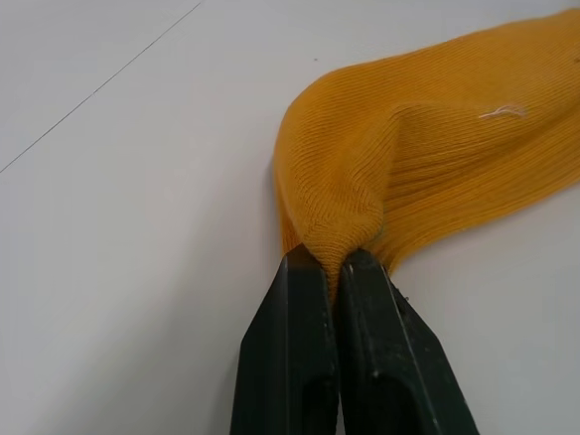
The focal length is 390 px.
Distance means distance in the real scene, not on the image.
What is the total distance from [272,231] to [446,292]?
0.047m

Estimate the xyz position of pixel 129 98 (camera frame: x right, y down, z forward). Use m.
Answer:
(-0.065, -0.048, 0.157)

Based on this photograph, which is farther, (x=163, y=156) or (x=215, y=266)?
(x=163, y=156)

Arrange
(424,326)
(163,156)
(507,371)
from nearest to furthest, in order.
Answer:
(424,326)
(507,371)
(163,156)

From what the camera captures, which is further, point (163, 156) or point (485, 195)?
point (163, 156)

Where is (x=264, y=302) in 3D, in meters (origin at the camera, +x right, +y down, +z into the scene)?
(-0.005, 0.015, 0.071)

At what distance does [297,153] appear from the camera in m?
0.107

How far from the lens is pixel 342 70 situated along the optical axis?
128mm

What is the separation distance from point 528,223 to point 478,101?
0.042 meters

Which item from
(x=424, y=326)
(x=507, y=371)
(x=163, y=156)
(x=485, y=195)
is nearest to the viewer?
(x=424, y=326)

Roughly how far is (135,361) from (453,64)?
0.138 metres

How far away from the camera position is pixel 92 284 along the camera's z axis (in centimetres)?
10.6

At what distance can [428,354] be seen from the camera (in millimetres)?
61

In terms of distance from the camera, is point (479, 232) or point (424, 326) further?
point (479, 232)

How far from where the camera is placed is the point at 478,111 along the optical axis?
114 mm

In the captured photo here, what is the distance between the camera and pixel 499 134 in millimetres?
113

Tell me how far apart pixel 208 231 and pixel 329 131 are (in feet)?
0.148

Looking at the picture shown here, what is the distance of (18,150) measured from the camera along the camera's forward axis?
14.1cm

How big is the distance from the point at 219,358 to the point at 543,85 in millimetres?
127

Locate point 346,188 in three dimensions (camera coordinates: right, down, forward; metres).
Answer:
(0.014, -0.007, 0.097)

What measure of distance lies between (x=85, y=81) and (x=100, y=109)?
23 millimetres

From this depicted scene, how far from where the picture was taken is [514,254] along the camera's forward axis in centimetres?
10.3

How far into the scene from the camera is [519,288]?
0.099 meters
